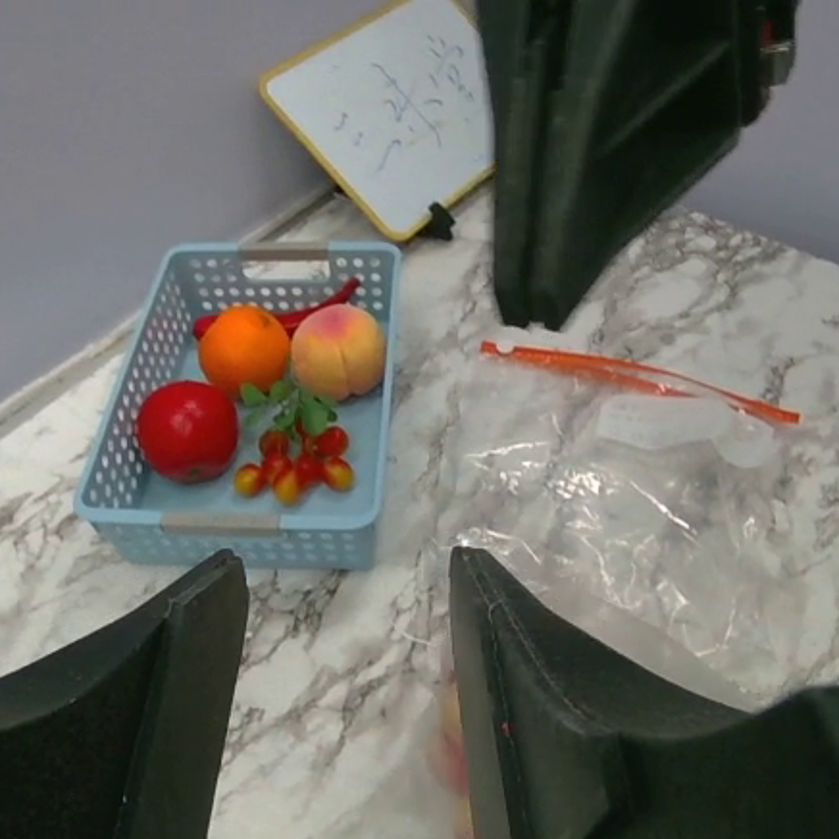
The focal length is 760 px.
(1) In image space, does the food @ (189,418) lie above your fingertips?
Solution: yes
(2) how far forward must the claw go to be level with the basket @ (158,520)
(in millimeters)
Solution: 216
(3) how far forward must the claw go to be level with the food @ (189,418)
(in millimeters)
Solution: 312
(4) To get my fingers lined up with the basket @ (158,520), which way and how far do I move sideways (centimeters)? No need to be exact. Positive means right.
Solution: -14
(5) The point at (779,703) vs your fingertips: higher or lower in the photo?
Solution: lower
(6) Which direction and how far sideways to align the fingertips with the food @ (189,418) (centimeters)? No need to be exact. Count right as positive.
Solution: -13
